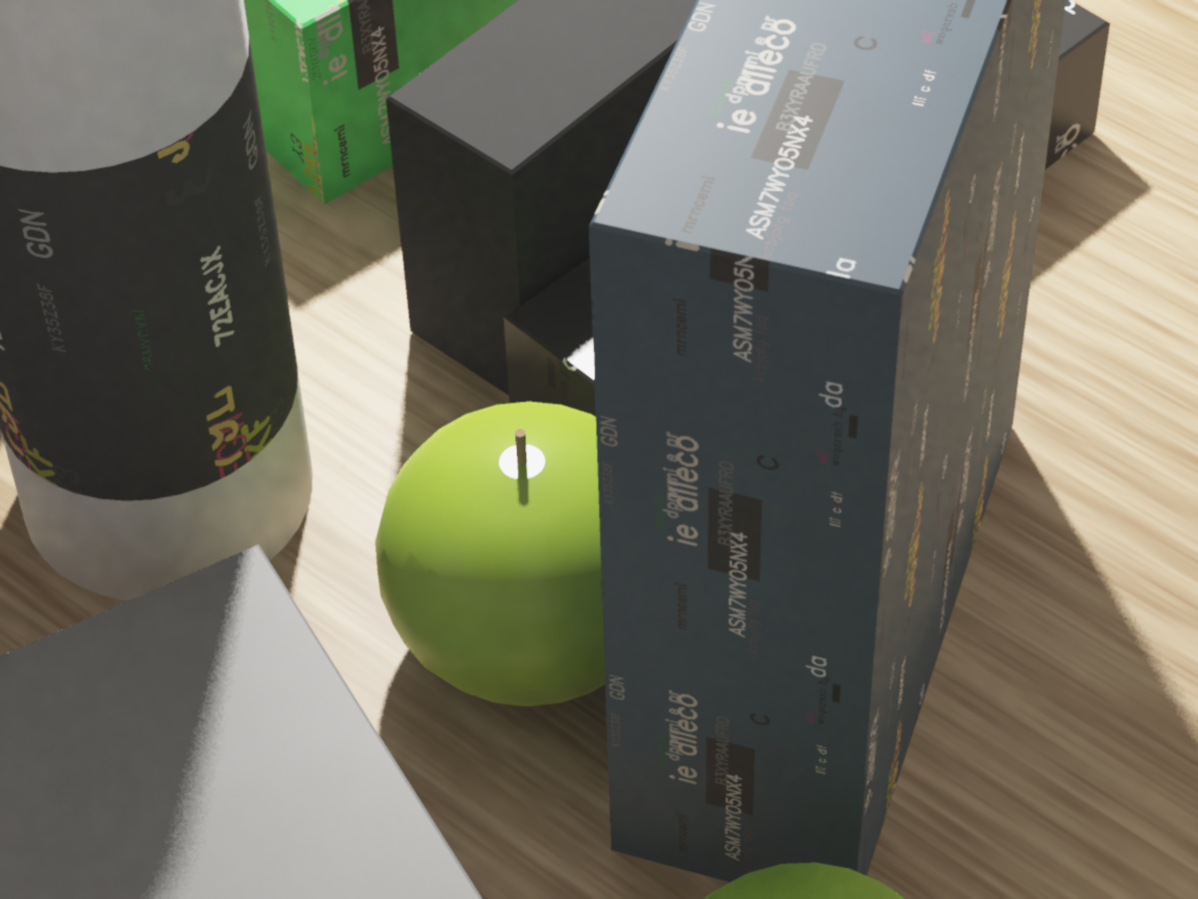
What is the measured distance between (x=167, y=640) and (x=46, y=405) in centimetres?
6.8

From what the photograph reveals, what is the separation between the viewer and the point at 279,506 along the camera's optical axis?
748mm

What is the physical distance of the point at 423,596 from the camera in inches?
27.03

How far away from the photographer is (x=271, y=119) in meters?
0.842

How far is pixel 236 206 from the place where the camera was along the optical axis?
0.671 m

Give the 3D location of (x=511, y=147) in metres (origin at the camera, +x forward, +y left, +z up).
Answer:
(0.730, 0.022, 0.075)

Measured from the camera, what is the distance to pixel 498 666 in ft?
2.256

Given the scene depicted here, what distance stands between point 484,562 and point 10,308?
0.123 meters

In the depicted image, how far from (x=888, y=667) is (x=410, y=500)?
0.413 feet

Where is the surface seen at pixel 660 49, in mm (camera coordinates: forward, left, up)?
(753, -16, 102)

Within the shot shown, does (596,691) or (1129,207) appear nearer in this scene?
(596,691)

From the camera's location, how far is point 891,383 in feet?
1.788

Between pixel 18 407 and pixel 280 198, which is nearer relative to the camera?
pixel 18 407

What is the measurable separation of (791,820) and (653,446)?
121 mm

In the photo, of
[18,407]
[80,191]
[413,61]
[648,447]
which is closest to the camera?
[648,447]

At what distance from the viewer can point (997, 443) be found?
2.470ft

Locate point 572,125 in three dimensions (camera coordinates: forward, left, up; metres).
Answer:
(0.735, 0.007, 0.081)

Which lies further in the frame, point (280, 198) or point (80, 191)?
point (280, 198)

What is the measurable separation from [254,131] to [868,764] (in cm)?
19.9

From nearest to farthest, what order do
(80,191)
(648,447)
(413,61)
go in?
(648,447)
(80,191)
(413,61)

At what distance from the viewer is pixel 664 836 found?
2.244 ft

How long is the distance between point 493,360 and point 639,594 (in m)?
0.180

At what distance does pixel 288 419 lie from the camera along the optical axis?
2.418 feet
